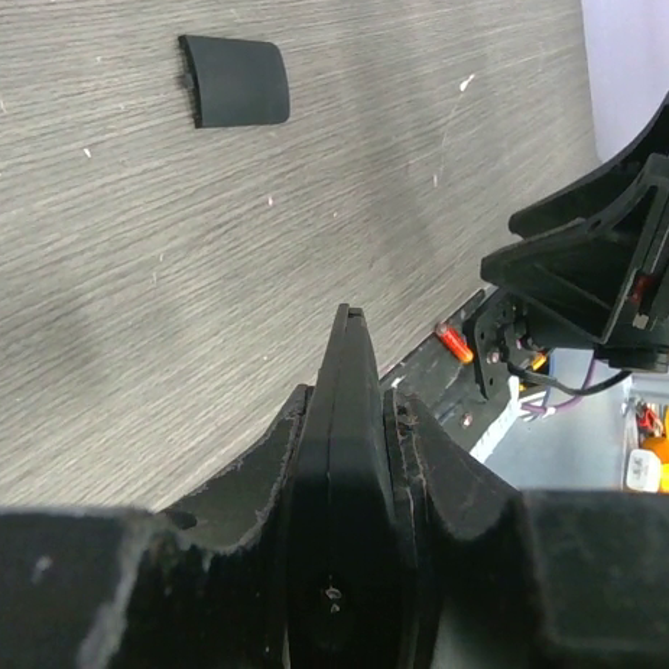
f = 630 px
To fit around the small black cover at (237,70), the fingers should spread 3.8 centimeters.
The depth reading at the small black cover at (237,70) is 28.3 centimeters.
